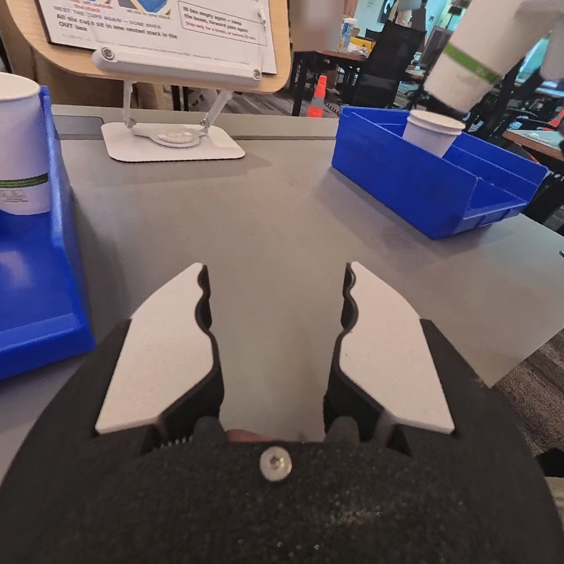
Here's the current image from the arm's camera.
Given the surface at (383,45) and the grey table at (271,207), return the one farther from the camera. The surface at (383,45)
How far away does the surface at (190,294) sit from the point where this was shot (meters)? 0.100 m
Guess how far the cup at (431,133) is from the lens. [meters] 0.421 m
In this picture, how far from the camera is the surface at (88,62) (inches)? 11.7 in
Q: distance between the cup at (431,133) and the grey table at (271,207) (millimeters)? 288 mm
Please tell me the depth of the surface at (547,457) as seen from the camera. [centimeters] 32.5 cm
